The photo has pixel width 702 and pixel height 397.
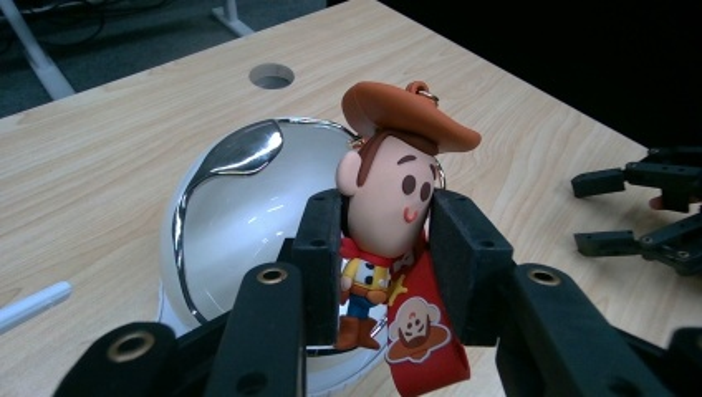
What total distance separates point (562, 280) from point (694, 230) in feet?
1.101

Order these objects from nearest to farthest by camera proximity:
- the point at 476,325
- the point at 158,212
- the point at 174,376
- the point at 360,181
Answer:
the point at 174,376
the point at 476,325
the point at 360,181
the point at 158,212

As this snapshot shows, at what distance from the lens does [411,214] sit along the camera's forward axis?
10.3 cm

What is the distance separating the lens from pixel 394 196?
10.3cm

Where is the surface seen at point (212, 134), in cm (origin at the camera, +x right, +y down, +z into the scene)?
(-14.9, -6.9, 38.5)

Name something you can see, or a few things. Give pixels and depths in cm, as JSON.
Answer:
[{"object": "cowboy figure keychain", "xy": [389, 205], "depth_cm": 10.3}]

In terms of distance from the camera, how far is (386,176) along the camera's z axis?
0.106 metres

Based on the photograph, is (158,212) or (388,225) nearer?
(388,225)

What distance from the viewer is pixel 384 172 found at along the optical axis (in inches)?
4.19

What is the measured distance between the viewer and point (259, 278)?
6.9 centimetres

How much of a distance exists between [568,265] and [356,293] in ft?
1.067

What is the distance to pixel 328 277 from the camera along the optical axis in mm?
76

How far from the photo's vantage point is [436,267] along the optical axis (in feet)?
0.326

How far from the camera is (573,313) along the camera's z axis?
0.198 ft

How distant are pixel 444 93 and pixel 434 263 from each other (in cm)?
45.1

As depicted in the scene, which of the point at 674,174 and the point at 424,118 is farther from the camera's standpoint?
the point at 674,174

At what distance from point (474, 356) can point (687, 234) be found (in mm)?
211

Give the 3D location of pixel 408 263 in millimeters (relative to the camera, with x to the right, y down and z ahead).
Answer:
(18, 20, 113)
